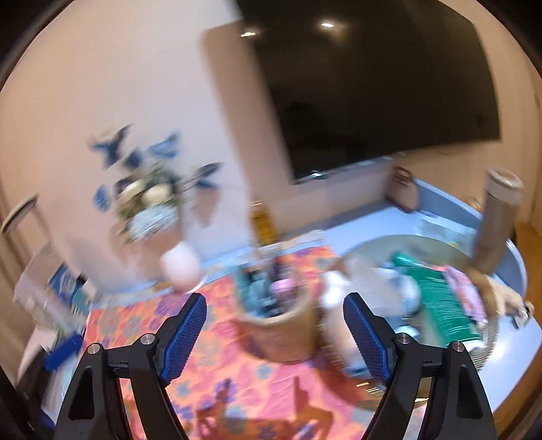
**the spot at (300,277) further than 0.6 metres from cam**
No

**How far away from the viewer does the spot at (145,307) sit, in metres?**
Approximately 0.455 metres

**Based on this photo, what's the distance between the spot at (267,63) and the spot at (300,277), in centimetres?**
Approximately 36.1 centimetres

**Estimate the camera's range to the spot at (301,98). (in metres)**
Approximately 0.313 metres

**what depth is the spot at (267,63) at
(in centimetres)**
Approximately 27.3 centimetres

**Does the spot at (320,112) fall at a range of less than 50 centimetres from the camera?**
Yes

